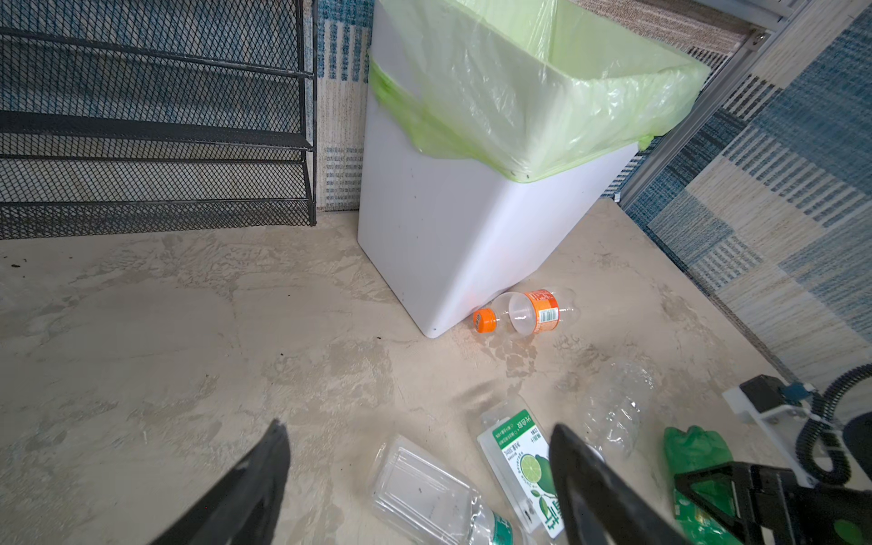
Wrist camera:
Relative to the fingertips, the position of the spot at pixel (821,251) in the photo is higher.
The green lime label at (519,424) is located 28.3 centimetres from the end effector's fingertips.
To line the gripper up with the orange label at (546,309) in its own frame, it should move 17.9 centimetres right and 15.2 centimetres down.
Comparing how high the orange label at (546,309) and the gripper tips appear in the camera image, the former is higher.
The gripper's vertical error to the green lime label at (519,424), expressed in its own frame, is 20.6 centimetres down.
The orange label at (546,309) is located 36.8 centimetres from the end effector's fingertips.
